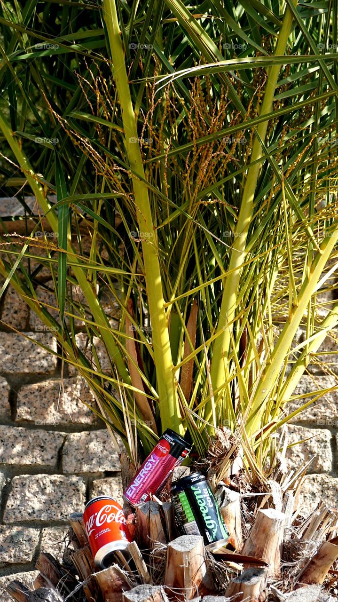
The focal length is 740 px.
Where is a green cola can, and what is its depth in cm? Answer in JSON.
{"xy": [198, 510], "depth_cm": 105.5}
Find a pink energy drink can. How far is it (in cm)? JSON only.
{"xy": [157, 468], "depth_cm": 115.4}
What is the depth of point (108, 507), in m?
1.077
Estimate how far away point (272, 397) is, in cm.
125.7
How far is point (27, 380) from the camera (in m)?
1.705
